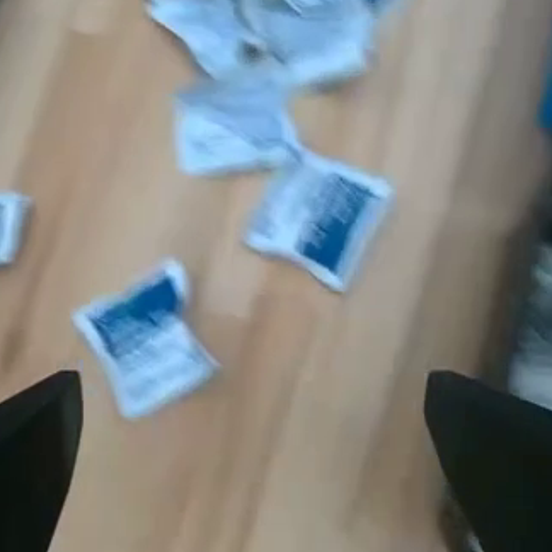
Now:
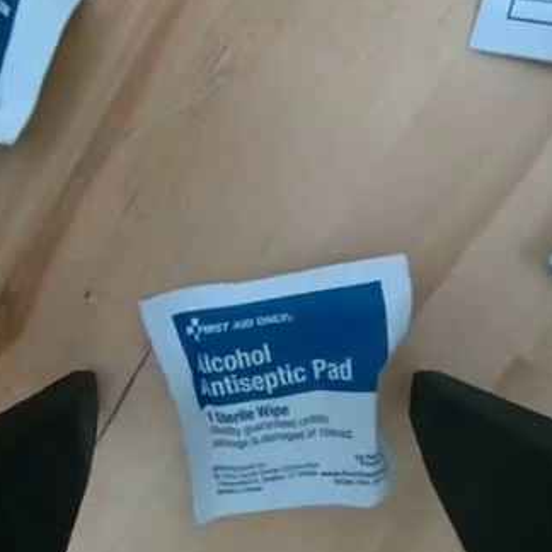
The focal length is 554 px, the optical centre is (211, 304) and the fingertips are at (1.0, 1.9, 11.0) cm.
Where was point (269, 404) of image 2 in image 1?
[142, 346]
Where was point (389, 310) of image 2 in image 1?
[176, 282]
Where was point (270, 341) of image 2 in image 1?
[133, 315]
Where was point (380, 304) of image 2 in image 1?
[170, 280]
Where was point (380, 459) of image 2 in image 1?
[198, 353]
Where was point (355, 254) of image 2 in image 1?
[160, 268]
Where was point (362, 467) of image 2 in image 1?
[190, 360]
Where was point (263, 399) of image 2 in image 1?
[139, 345]
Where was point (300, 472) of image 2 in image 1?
[165, 375]
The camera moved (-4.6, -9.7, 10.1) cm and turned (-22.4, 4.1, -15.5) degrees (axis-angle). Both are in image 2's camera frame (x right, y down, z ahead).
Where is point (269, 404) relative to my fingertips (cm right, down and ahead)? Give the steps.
Same point in image 1: (142, 346)
Lens distortion: small
Corrected for the turn = (142, 346) rotated by (22.4, -4.1, 15.5) degrees = (118, 97)
Disparity in y = 97 − 404 = -307 px
Pixels from centre = 97 − 304 = -207 px
Depth = (focal length × move down − pixels from centre × move ahead) ÷ disparity = (554 × (-9.7) − (-207) × 10.1) ÷ (-307) = (-5373.8 − (-2090.7)) ÷ (-307) = -3283.1 ÷ (-307) = 10.7 cm
Right of the camera = (x − centre x) × depth ÷ focal length = (269 − 211) × 10.7 ÷ 554 = 1.1 cm
Down from the camera = (y − centre y) × depth ÷ focal length = (404 − 304) × 10.7 ÷ 554 = 1.9 cm
Offset = (right, down, depth) − fingertips = (1.1, 1.9, 10.7) − (1.0, 1.9, 11.0) = (0.1, 0.0, -0.3) cm
Would the fingertips close on that exact spot? yes
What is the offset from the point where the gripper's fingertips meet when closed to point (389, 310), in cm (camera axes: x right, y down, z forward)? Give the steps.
Same point in image 1: (176, 282)
Lens distortion: small
Corrected for the turn = (176, 282) rotated by (22.4, -4.1, 15.5) degrees = (170, 35)
Disparity in y = 35 − 310 = -275 px
Pixels from centre = 35 − 304 = -269 px
Depth = (focal length × move down − pixels from centre × move ahead) ÷ disparity = (554 × (-9.7) − (-269) × 10.1) ÷ (-275) = (-5373.8 − (-2716.9)) ÷ (-275) = -2656.9 ÷ (-275) = 9.7 cm
Right of the camera = (x − centre x) × depth ÷ focal length = (389 − 211) × 9.7 ÷ 554 = 3.1 cm
Down from the camera = (y − centre y) × depth ÷ focal length = (310 − 304) × 9.7 ÷ 554 = 0.1 cm
Offset = (right, down, depth) − fingertips = (3.1, 0.1, 9.7) − (1.0, 1.9, 11.0) = (2.1, -1.8, -1.3) cm
Would the fingertips close on that exact spot? no
